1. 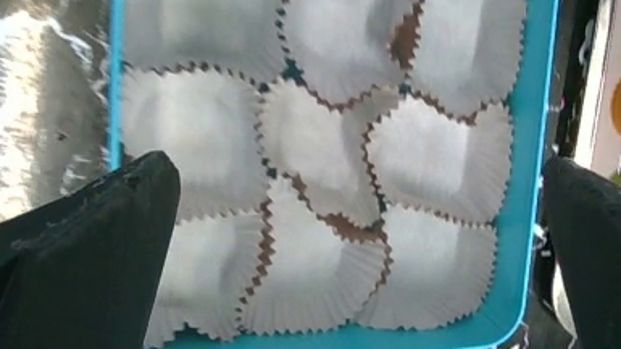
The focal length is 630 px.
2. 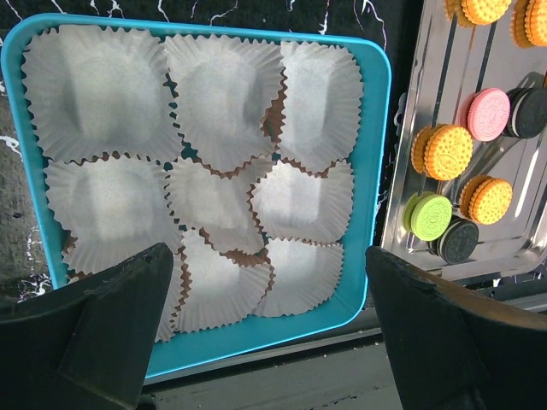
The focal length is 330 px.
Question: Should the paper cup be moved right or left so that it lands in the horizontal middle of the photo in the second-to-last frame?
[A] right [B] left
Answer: B

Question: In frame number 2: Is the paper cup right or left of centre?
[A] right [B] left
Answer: B

